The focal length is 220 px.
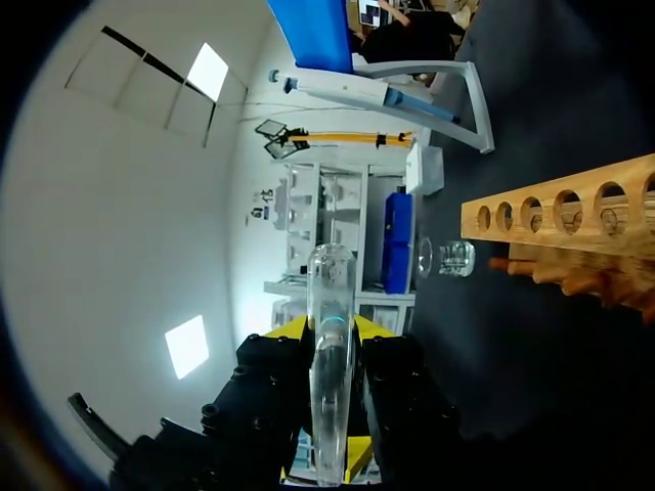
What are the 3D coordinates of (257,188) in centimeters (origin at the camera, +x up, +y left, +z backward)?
(60.8, 89.8, -245.6)

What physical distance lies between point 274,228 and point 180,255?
1.120 metres

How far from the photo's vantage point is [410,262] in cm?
170.4

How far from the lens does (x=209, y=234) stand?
2.219 metres

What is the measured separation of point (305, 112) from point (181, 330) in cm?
282.2

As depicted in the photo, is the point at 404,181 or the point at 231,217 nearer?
the point at 404,181

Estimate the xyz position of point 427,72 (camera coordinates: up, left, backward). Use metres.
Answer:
(0.257, -0.147, -0.234)

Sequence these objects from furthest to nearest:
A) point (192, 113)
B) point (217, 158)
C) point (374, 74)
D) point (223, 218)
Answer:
point (223, 218)
point (217, 158)
point (192, 113)
point (374, 74)

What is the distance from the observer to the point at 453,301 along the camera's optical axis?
35.0 cm

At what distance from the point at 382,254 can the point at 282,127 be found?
1.624 m

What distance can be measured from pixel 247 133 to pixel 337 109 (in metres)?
1.205

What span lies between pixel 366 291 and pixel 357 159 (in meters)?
1.387

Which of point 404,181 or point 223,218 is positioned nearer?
point 404,181

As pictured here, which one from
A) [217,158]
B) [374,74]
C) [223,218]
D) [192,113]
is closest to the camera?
[374,74]

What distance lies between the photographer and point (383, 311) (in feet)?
6.047

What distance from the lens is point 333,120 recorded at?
2.233 metres

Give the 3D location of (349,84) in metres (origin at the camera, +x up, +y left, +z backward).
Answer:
(0.167, -0.019, -0.190)

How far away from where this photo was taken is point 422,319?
532 mm

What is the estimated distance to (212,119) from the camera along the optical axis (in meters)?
1.922

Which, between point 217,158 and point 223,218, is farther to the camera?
point 223,218

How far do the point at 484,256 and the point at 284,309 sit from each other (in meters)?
2.011

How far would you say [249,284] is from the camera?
8.337 feet

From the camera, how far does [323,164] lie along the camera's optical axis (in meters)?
2.037
